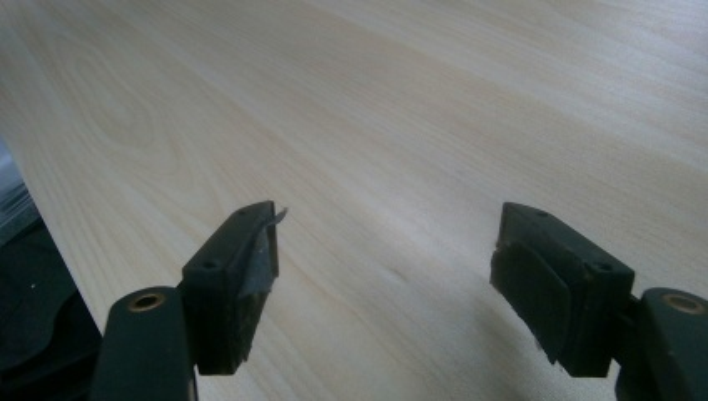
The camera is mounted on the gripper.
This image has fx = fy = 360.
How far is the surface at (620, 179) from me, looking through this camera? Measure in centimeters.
13.2 centimetres
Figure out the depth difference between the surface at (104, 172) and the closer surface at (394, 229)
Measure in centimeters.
5.1 centimetres
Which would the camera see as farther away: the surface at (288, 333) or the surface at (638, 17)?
the surface at (638, 17)
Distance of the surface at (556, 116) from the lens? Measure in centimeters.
15.0 centimetres
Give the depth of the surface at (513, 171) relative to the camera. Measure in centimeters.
14.3 centimetres
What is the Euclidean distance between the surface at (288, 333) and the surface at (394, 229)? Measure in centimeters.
5.5 centimetres
